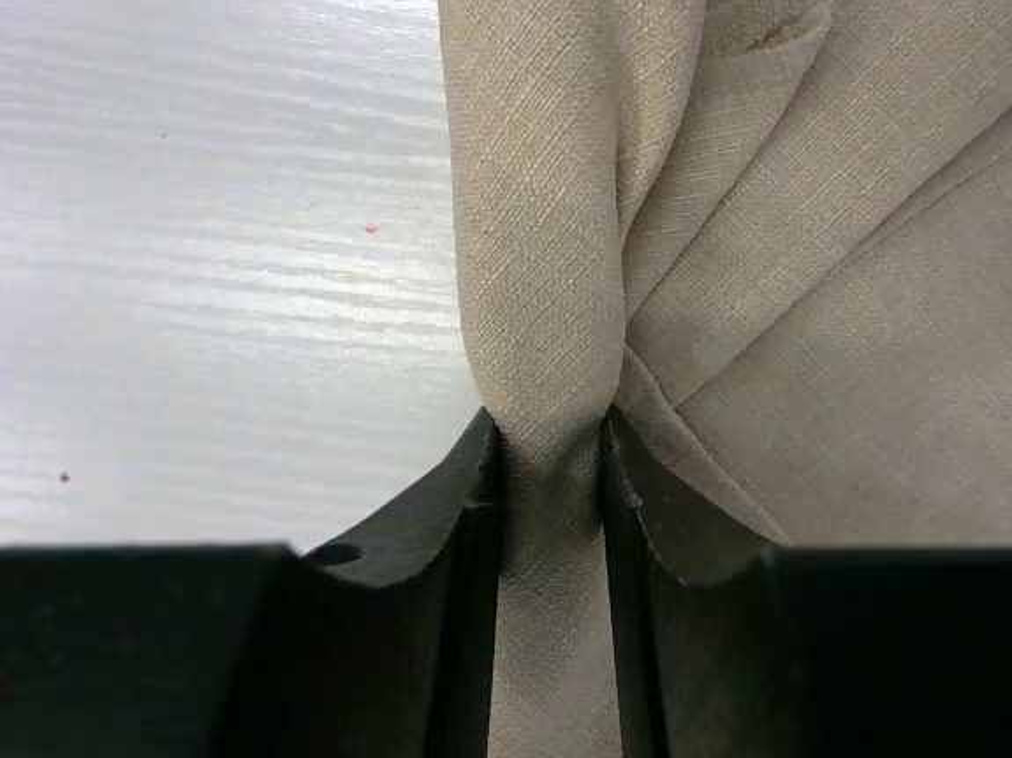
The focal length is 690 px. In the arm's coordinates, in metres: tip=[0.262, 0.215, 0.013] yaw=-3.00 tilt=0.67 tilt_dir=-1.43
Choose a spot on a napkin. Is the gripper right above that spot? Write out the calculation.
Napkin: at (880, 266)
Where the gripper would land: (551, 433)
Gap right in the picture ≈ 0.071 m
Gap up in the picture ≈ 0.035 m
Picture right, in the arm's axes = (cos(yaw), sin(yaw)) = (cos(-3.00), sin(-3.00)) = (-0.990, -0.141)
Picture up, in the arm's axes = (-sin(yaw), cos(yaw)) = (0.141, -0.990)
Move = gap right × picture right + gap up × picture up = 0.071 × (-0.990, -0.141) + 0.035 × (0.141, -0.990) = (-0.065, -0.045) m
Goal = tip + move = (0.262, 0.215) + (-0.065, -0.045) = (0.197, 0.170) m
Length of the move = √((-0.065)² + (-0.045)²) = 0.079 m
Lined up (within 0.02 m)? 0.079 ≥ 0.02, so no
